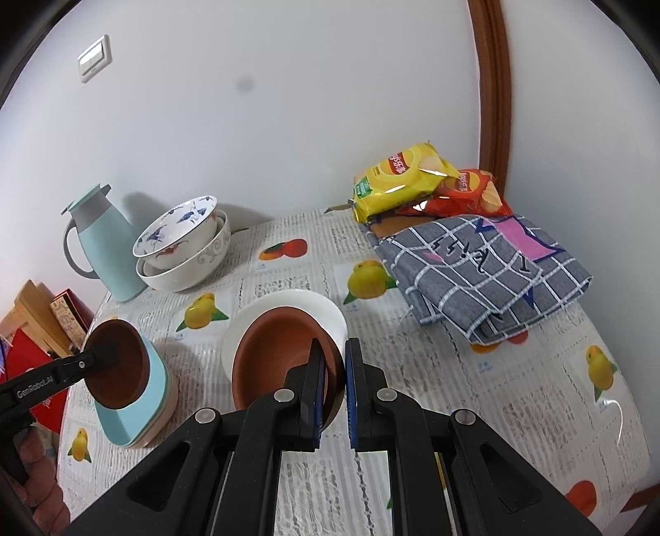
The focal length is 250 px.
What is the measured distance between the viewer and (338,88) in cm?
36.5

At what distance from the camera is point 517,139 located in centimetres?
38.1

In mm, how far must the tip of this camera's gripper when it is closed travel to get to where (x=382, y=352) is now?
142

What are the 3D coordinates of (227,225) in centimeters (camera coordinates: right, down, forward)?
(-18.0, -9.3, 39.2)

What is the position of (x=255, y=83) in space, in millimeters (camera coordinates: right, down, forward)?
(-139, -347, 331)

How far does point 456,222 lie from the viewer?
321 millimetres

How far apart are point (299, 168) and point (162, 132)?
0.962 feet

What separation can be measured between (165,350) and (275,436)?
33.0 centimetres

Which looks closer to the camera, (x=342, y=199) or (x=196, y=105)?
(x=196, y=105)

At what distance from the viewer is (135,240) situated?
39.3 cm

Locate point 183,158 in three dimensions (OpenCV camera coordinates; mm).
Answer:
(-294, -237, 388)

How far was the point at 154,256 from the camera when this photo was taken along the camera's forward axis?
31.2 centimetres

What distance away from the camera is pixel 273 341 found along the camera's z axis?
0.13 meters

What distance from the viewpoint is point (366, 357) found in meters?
0.26

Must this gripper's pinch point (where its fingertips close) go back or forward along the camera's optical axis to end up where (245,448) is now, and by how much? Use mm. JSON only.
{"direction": "back", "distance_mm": 77}

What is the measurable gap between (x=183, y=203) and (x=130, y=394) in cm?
41.2

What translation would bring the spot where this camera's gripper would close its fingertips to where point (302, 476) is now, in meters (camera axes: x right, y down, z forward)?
(-0.030, 0.137, 0.046)

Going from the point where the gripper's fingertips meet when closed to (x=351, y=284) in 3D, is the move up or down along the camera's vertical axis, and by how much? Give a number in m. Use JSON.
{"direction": "up", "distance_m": 0.032}

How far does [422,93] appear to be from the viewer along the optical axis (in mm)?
384

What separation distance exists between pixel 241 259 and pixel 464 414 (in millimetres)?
418

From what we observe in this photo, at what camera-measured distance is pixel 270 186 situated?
46.9cm

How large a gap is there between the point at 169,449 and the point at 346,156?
507 mm

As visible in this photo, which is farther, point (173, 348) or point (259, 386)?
point (173, 348)

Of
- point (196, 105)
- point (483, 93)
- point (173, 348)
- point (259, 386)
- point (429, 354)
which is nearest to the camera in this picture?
point (259, 386)

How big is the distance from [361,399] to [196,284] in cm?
39.7

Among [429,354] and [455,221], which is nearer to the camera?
[429,354]

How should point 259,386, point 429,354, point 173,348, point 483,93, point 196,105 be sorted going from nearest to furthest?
point 259,386, point 429,354, point 173,348, point 196,105, point 483,93
